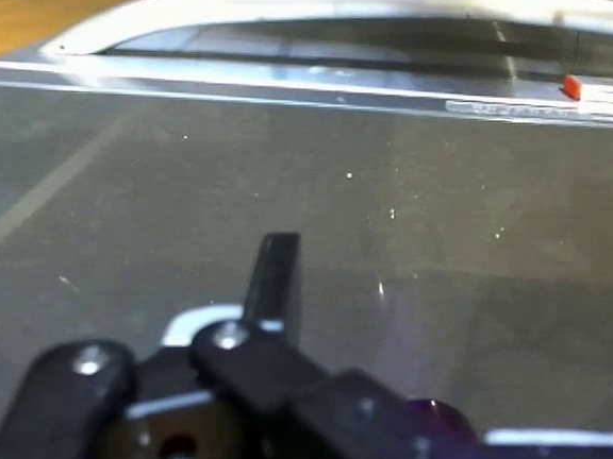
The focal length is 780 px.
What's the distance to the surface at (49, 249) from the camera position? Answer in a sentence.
The camera is 438 millimeters from the surface at (49, 249).
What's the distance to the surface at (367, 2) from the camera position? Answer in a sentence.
The camera is 461 millimeters from the surface at (367, 2).
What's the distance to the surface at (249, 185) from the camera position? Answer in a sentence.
The camera is 416 millimeters from the surface at (249, 185).
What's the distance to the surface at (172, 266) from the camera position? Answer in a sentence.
The camera is 437 millimeters from the surface at (172, 266).
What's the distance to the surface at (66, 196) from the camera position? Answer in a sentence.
The camera is 426 millimeters from the surface at (66, 196).
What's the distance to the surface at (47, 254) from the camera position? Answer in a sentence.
The camera is 439 millimeters from the surface at (47, 254).
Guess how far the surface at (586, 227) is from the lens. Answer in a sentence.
Its depth is about 411 millimeters.
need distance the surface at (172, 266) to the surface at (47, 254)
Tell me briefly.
Roughly 68 millimeters in a straight line.
